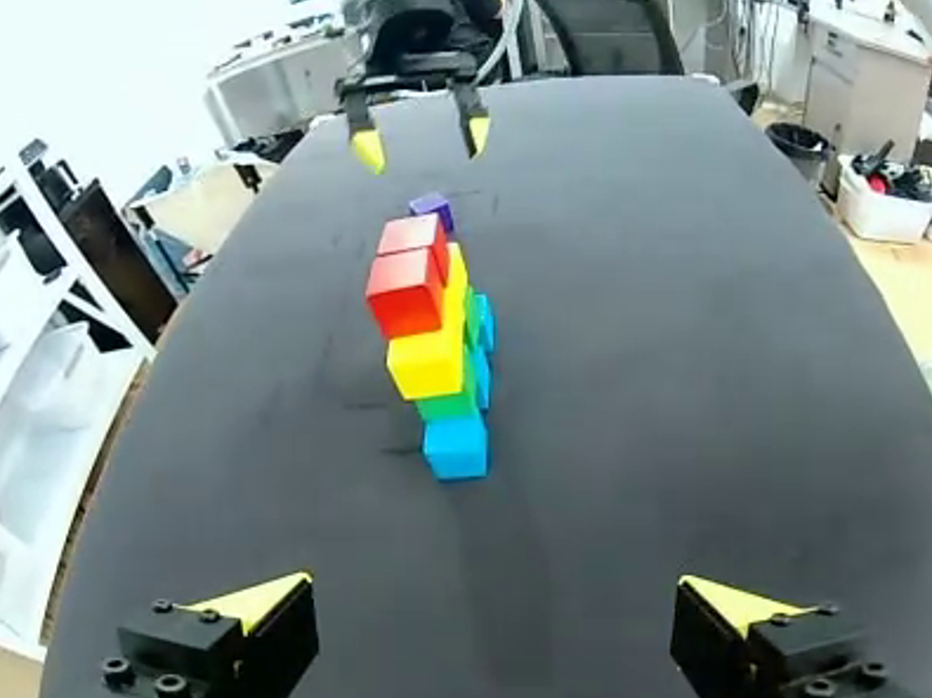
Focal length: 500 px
[INFO] measured depth of the blue cube at 456,444: 10.6 inches
[INFO] gripper opening for the blue cube at 456,444: 1.4 inches
[INFO] depth at the red cube at 404,291: 8.6 inches
[INFO] Euclidean the blue cube at 456,444–the yellow cube at 425,361: 2.3 inches
